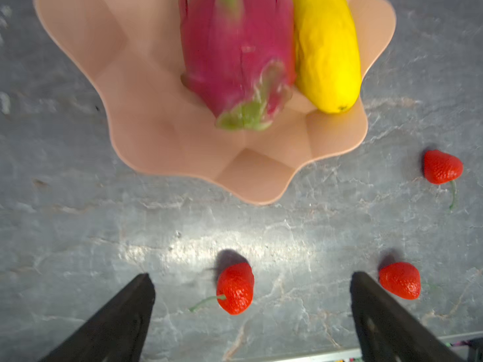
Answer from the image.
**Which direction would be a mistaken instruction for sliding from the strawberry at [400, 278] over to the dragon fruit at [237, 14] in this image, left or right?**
right

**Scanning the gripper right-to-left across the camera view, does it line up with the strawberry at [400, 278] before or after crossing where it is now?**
before

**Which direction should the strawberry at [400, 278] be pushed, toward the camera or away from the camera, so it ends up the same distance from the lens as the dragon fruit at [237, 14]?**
toward the camera

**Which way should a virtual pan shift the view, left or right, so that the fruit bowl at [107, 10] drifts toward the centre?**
left

